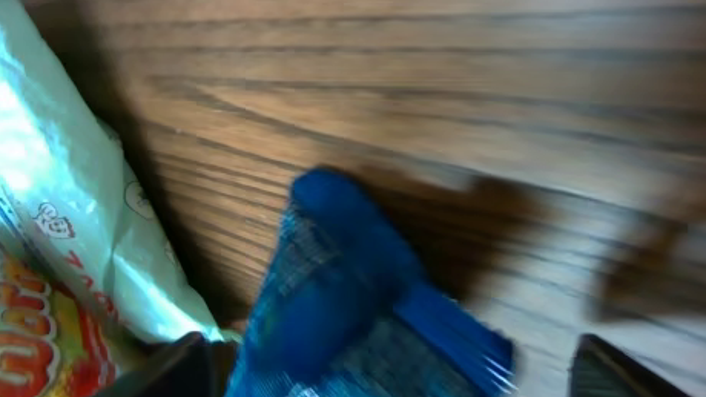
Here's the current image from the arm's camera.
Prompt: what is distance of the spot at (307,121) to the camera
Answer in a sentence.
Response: Along the camera's viewing axis, the spot at (307,121) is 11.4 centimeters out.

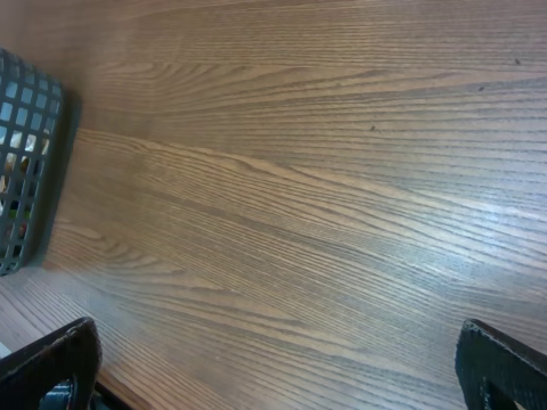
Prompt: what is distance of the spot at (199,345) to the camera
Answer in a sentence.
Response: Along the camera's viewing axis, the spot at (199,345) is 46.5 centimeters out.

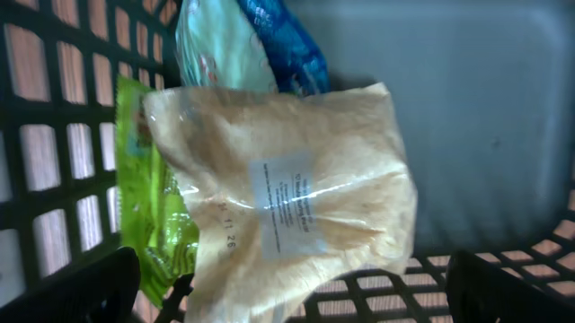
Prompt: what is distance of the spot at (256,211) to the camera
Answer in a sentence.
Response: Along the camera's viewing axis, the spot at (256,211) is 16.3 centimeters out.

